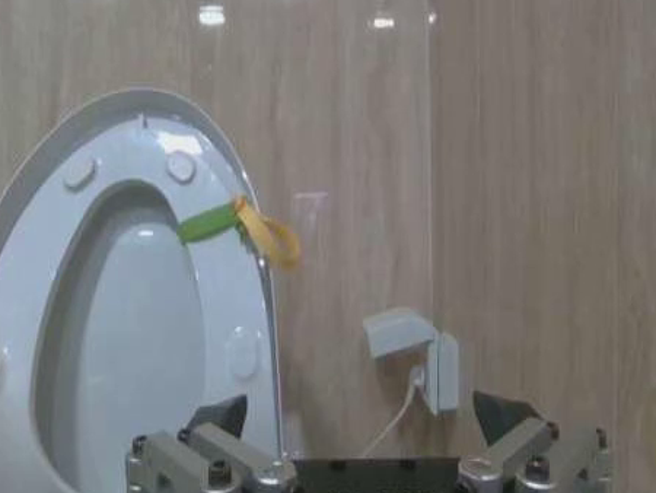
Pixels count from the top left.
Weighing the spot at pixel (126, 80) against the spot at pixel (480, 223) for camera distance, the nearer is the spot at pixel (480, 223).
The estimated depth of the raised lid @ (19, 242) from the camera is 599 mm.
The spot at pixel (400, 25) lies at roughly 923 mm from the camera.
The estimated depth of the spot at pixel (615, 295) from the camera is 371 mm.
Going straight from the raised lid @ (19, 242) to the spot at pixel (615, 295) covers 667 mm.
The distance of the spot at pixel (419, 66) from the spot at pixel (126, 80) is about 559 mm.
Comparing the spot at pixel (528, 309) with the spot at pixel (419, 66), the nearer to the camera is the spot at pixel (528, 309).
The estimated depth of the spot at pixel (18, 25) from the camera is 868 mm.
